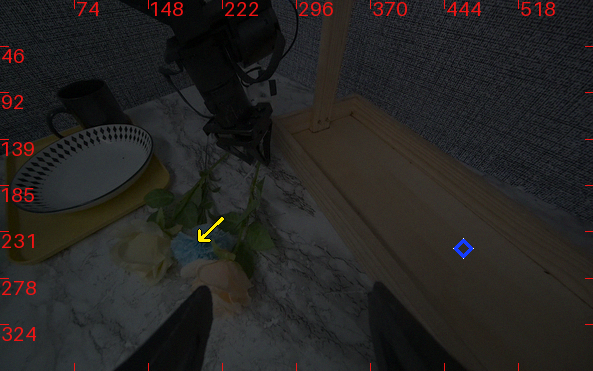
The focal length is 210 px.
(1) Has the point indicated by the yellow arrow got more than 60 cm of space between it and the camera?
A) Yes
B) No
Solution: B)
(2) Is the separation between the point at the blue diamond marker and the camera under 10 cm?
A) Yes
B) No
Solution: B)
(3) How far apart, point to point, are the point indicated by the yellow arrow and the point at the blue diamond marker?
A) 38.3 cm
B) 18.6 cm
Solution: A)
